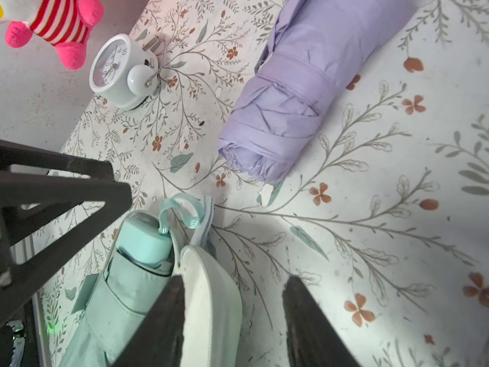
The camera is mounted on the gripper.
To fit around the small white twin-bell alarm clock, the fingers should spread 7.5 centimeters.
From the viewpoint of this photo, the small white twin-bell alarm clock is 31.0 centimeters away.
